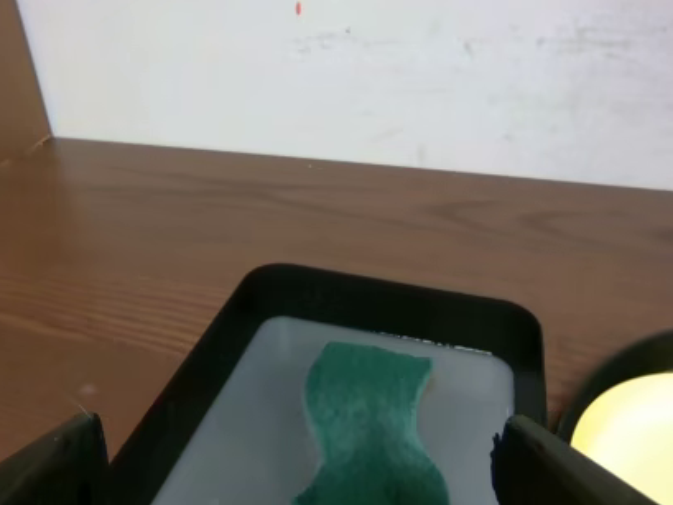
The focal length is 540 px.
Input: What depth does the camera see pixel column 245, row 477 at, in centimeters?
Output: 27.3 cm.
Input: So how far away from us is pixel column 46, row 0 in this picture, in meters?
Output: 0.594 m.
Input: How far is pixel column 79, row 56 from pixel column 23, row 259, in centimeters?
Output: 30.0 cm.
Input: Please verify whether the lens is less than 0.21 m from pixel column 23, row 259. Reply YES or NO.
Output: NO.
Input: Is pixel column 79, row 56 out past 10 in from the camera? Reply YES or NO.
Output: YES.
